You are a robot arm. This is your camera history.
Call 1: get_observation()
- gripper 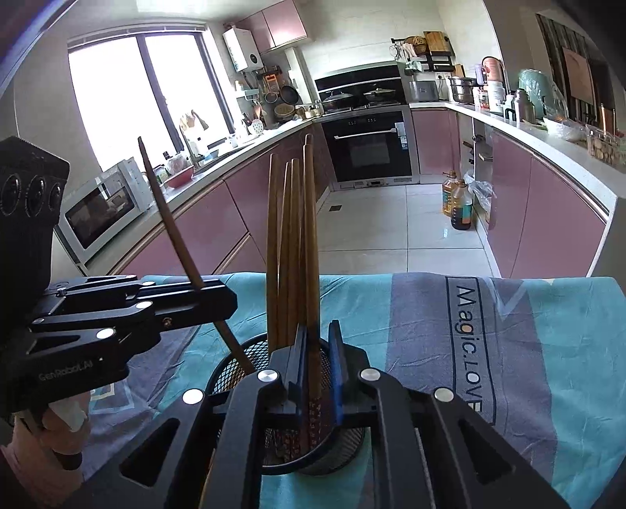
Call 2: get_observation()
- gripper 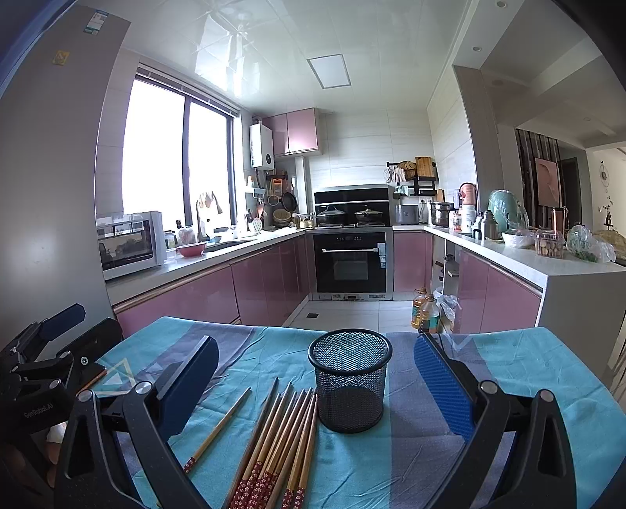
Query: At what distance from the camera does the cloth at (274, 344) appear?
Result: About 41.5 cm
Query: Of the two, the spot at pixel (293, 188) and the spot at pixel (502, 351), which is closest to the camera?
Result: The spot at pixel (502, 351)
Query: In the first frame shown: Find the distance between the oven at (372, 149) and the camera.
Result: About 199.7 cm
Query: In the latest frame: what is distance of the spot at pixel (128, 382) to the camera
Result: About 27.7 cm
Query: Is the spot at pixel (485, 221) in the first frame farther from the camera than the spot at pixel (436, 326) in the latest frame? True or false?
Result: False
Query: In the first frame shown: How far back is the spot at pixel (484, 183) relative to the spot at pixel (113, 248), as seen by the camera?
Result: About 57.1 cm
